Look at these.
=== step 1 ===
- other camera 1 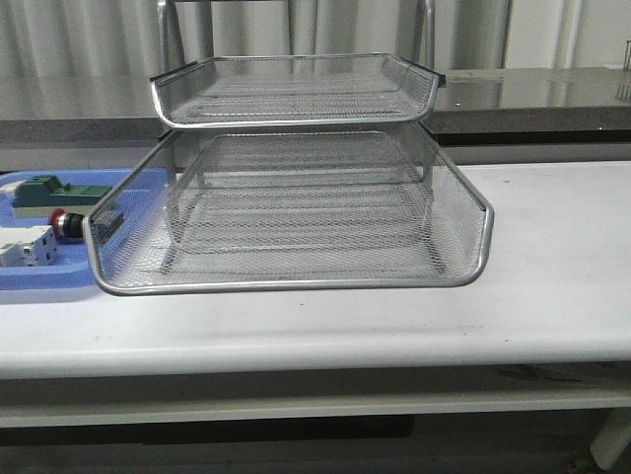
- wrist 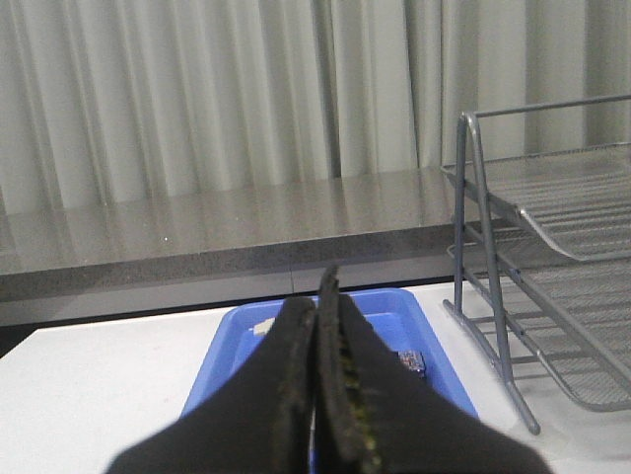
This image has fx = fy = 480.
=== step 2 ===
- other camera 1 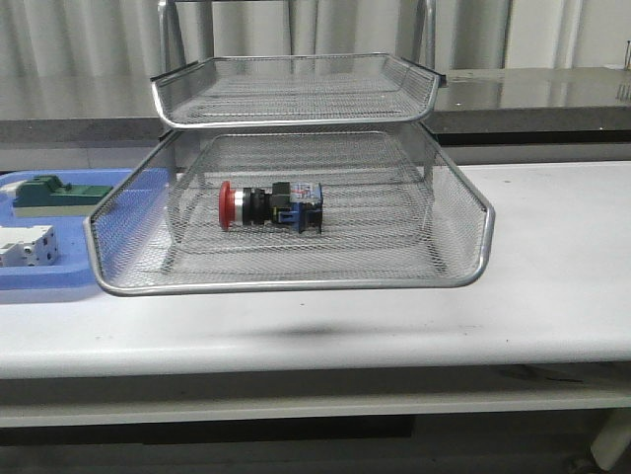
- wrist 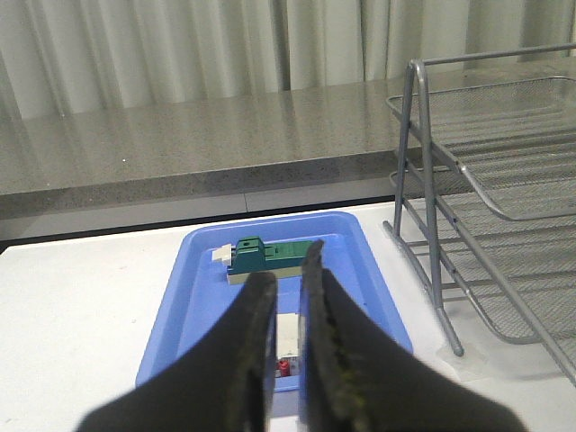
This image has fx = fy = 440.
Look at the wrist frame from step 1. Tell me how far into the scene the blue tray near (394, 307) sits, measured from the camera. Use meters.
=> About 0.660 m.
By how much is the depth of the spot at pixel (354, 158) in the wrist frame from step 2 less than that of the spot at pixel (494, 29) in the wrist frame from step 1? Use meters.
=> 0.452 m.
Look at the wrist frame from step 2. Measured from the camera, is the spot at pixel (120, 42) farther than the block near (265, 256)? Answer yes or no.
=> Yes.
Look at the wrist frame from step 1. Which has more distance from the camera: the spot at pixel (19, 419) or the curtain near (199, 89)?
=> The curtain near (199, 89).
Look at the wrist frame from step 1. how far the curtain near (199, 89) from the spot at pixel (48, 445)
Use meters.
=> About 0.900 m.
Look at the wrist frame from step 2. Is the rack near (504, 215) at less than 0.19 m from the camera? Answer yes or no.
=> No.
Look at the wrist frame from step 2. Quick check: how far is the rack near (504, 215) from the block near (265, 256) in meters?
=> About 0.301 m.
